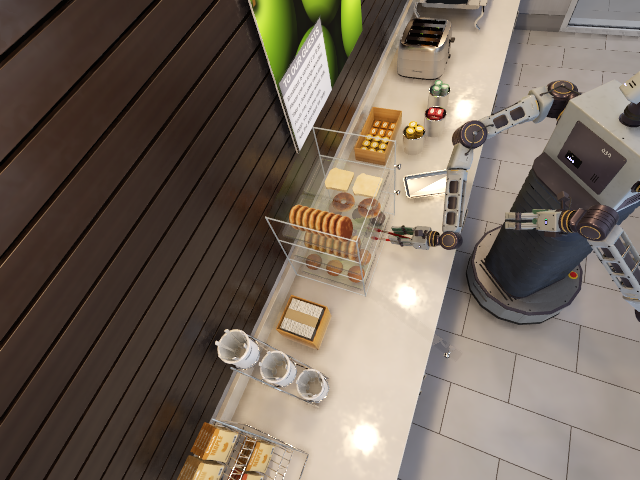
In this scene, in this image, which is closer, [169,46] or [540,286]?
[169,46]

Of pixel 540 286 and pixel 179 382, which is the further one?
pixel 540 286

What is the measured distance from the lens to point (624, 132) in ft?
3.794

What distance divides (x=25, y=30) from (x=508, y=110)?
1401 millimetres

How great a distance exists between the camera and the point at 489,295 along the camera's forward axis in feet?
6.928

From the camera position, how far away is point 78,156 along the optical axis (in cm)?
59.4

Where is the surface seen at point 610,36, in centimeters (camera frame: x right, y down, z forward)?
(260.3, -182.4, 329.4)

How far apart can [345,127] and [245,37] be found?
35.89 inches

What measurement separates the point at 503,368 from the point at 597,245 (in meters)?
1.410

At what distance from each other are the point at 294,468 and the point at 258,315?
54.3cm

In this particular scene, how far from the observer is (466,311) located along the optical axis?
2341 millimetres

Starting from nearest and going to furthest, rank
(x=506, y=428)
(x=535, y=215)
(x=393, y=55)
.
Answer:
(x=535, y=215), (x=506, y=428), (x=393, y=55)

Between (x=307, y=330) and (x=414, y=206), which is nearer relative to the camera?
(x=307, y=330)

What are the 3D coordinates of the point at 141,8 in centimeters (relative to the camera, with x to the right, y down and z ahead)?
(-30.6, -39.7, 63.1)

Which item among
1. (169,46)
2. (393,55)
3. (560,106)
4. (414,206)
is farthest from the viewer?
(393,55)

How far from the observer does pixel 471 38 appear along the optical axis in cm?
221.7

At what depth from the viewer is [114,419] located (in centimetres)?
82.1

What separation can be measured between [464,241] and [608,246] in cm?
163.0

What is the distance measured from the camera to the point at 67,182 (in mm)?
593

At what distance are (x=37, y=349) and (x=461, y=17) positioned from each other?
2711 mm

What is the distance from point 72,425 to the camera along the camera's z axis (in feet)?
2.357

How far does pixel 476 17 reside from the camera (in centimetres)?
230.4

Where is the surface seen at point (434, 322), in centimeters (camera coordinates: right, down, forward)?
(45.0, 32.4, 144.5)
